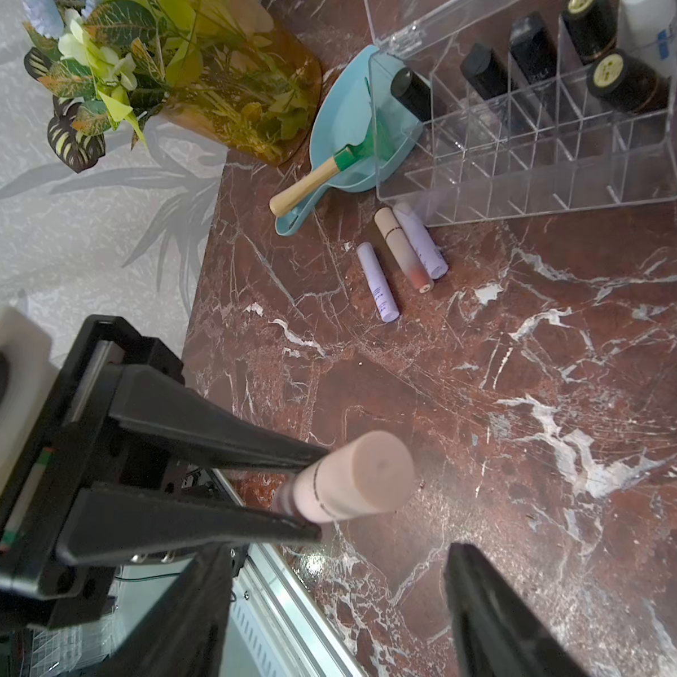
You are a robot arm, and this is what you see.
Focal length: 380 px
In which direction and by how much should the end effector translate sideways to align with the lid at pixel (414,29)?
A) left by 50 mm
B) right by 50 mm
B
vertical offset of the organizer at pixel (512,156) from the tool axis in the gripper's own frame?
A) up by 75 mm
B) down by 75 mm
A
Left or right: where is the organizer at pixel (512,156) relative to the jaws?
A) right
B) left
A
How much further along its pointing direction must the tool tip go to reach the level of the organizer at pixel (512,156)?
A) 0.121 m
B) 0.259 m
B
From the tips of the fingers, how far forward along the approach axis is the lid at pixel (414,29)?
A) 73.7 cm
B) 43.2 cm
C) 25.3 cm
C
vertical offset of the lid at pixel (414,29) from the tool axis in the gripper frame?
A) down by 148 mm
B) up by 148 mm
B
